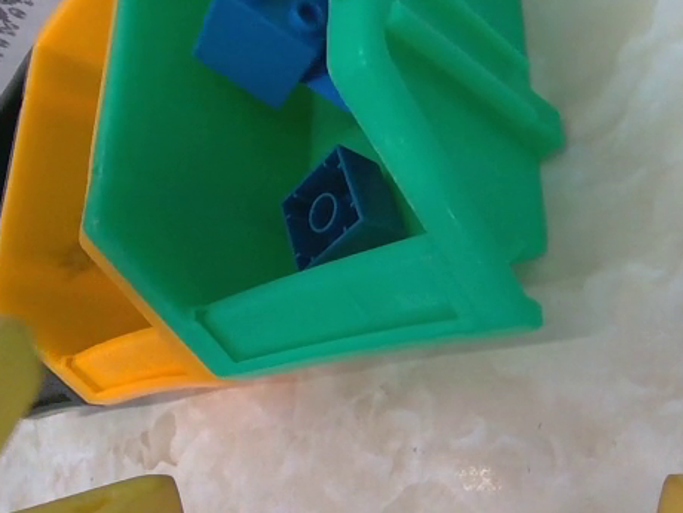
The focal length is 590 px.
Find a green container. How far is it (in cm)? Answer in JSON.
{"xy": [198, 162], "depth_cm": 19.6}
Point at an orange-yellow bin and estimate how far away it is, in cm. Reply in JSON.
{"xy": [131, 363], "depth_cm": 23.4}
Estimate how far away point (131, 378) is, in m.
0.243
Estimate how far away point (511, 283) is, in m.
0.122
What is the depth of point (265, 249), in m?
0.210
